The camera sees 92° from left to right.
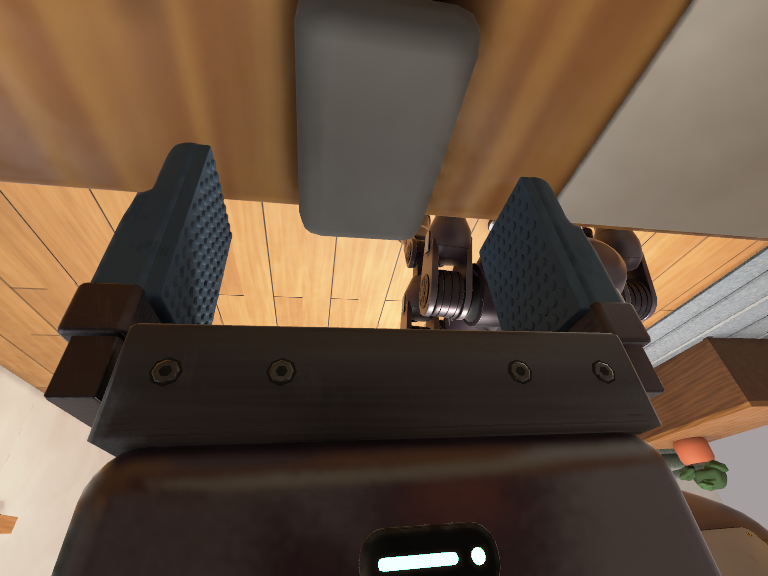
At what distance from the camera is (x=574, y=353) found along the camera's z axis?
7.4cm

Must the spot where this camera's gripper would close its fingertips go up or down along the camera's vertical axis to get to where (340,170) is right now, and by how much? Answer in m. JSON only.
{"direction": "up", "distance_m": 0.018}

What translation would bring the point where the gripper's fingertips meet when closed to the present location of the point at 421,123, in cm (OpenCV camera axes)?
(1.9, -3.1, 0.4)

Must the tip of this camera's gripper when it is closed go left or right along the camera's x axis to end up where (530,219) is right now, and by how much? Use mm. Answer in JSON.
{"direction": "right", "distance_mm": 50}

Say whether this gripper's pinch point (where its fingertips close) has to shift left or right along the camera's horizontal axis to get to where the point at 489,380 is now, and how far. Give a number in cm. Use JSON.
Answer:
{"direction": "right", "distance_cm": 2.4}

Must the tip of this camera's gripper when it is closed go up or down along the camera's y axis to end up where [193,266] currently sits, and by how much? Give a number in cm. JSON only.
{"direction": "down", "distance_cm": 2.2}

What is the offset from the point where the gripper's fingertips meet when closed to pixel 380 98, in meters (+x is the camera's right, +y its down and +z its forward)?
(0.004, -0.036, -0.004)

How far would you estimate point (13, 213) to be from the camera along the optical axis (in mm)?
1128

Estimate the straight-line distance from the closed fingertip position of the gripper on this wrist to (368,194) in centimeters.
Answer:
3.1

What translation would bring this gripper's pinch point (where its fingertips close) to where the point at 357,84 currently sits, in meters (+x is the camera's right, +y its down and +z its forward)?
(-0.003, -0.038, -0.008)

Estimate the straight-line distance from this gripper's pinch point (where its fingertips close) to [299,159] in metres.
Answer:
0.043

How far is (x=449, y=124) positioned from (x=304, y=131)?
0.174ft

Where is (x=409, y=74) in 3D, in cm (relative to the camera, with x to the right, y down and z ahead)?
(0.8, -6.8, 11.9)

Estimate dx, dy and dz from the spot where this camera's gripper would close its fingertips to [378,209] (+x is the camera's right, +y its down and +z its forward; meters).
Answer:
(0.003, -0.007, 0.036)

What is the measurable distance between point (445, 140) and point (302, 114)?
0.176 ft

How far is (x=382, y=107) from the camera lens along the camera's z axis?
4.99 inches

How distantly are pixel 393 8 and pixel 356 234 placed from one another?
0.090 meters

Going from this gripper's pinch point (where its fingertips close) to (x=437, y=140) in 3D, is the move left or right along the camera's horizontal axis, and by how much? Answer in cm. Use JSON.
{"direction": "right", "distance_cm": 2.5}

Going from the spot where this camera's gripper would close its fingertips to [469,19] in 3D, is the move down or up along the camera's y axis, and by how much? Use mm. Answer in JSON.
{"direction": "up", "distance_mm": 54}

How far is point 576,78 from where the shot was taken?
0.478ft
